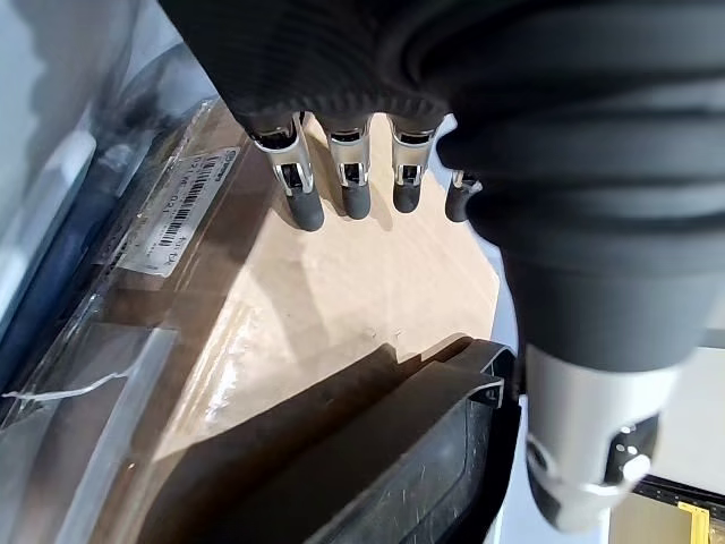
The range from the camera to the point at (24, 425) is 0.12 meters.
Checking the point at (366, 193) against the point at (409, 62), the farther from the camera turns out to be the point at (366, 193).
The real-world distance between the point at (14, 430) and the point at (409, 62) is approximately 0.17 meters.
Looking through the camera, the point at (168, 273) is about 0.14 meters away.
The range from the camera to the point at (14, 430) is 0.12 meters.
